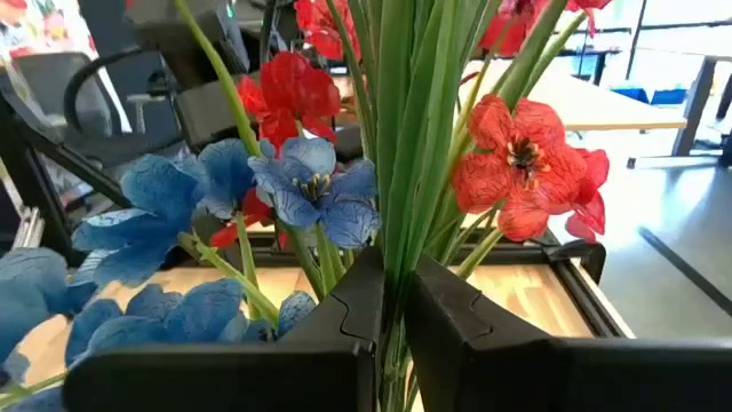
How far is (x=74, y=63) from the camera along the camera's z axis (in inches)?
98.42

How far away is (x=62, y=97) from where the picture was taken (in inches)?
94.75

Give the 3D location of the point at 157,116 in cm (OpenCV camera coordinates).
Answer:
(-161.1, -67.4, 288.2)

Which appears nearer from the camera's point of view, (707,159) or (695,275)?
(695,275)

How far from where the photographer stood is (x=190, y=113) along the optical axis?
0.204 meters

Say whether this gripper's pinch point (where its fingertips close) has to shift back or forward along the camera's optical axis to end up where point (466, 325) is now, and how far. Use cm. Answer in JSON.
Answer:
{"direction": "back", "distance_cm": 4.7}

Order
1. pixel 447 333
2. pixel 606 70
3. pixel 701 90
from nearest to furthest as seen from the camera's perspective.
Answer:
1. pixel 447 333
2. pixel 701 90
3. pixel 606 70

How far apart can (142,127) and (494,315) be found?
10.697ft

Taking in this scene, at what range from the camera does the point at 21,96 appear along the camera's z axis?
1.590 ft

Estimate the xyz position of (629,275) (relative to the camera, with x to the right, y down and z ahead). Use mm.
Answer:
(1293, 354, 1778)

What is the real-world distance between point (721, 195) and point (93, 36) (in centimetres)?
444.6

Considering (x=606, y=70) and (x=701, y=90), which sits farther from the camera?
(x=606, y=70)

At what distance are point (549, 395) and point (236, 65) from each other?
0.895 feet

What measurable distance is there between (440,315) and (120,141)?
10.226 ft

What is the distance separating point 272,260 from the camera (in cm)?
55.2

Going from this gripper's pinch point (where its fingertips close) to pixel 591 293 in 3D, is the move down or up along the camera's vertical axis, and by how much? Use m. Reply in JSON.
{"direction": "down", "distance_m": 0.090}

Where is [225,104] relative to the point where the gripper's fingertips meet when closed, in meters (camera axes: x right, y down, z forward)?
(-0.088, -0.073, 0.098)

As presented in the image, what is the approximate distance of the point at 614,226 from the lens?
2166 millimetres

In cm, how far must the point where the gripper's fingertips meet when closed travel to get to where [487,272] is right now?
43.6

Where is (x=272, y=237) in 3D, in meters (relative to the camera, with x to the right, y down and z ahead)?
(-0.144, 0.056, 0.592)

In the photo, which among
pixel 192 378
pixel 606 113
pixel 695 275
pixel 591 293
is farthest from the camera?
pixel 695 275

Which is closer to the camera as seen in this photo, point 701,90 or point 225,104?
point 225,104

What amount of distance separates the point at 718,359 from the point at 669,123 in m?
1.398

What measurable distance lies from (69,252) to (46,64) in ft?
8.361

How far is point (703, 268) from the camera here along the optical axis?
1777 millimetres

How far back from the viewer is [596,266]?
0.491m

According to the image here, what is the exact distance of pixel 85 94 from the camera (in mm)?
2523
